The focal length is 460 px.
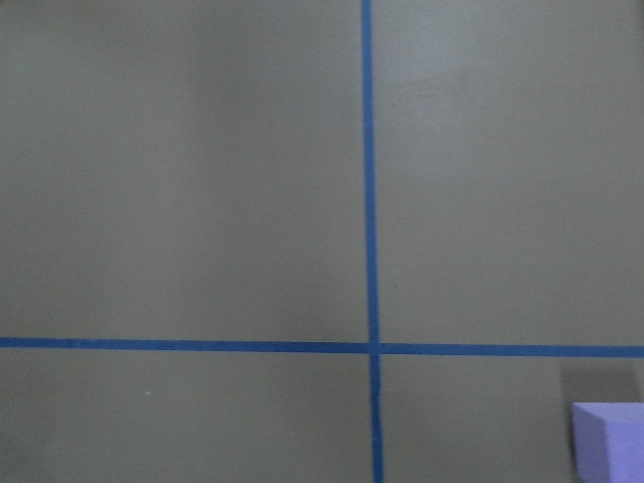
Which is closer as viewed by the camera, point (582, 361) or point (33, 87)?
point (582, 361)

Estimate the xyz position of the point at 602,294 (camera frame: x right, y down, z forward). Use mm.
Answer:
(245, 48, 405)

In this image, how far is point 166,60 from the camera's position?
465 millimetres

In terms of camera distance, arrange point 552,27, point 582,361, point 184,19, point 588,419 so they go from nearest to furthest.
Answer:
point 588,419 → point 582,361 → point 552,27 → point 184,19

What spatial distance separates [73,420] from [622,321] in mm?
508

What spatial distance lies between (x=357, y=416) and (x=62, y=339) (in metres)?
0.291

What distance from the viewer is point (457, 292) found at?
41.7 centimetres

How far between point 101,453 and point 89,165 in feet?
0.911

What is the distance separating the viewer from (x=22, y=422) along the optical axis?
0.445 metres

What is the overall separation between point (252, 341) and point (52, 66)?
0.349m

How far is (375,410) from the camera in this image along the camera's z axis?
41.5 centimetres

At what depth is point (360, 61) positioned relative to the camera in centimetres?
44.6

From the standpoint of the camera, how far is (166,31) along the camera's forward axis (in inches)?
18.44

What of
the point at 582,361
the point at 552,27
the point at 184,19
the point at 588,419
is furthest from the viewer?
the point at 184,19

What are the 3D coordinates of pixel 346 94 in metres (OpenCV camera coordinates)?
(0.023, -0.140, 0.444)

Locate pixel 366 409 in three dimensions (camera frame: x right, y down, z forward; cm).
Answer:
(4.0, 15.2, 41.6)

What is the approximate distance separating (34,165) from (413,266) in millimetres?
389

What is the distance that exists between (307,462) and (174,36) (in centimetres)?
43.0

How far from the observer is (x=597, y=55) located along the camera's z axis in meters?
0.426

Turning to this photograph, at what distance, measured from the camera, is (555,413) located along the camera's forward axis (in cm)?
39.9

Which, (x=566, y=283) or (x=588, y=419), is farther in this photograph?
(x=566, y=283)

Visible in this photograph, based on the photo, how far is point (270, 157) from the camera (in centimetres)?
44.6
